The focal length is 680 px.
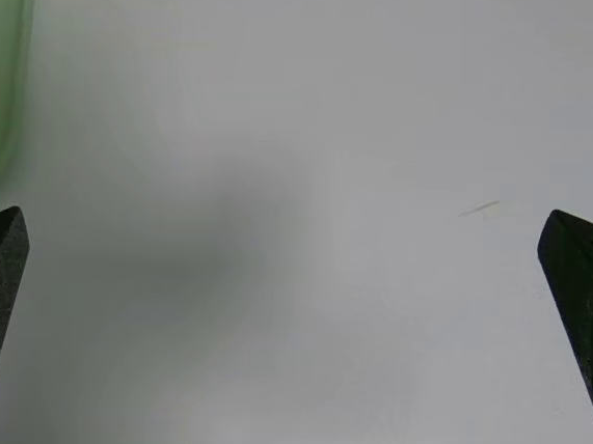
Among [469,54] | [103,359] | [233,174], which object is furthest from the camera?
[469,54]

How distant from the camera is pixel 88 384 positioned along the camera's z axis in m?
0.262

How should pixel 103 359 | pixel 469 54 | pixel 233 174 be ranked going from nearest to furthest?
pixel 103 359 → pixel 233 174 → pixel 469 54

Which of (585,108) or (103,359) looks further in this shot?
(585,108)

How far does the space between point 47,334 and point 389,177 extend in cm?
15.8

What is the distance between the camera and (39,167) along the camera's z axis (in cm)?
27.3

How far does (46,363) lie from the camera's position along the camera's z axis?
261 mm

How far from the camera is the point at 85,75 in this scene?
0.283m

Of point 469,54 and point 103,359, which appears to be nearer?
point 103,359

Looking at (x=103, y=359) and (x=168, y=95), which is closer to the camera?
(x=103, y=359)

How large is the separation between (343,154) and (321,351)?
0.084m

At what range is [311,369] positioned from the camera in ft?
0.907

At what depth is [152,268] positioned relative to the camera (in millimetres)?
273

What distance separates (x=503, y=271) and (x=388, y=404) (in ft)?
0.245

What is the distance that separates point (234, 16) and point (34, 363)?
0.170 meters

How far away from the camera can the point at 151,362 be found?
0.876 feet

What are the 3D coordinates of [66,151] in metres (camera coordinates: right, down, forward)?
(-0.097, -0.029, 0.276)

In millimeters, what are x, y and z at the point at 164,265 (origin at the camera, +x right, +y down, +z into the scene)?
(-55, 18, 275)

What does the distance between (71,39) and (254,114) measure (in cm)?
8.5

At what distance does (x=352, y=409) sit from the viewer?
276 mm

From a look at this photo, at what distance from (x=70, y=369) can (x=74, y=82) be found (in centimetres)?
12.1

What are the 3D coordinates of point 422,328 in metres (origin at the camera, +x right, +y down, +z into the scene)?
(0.051, 0.045, 0.286)

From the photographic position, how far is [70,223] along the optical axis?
0.890 ft
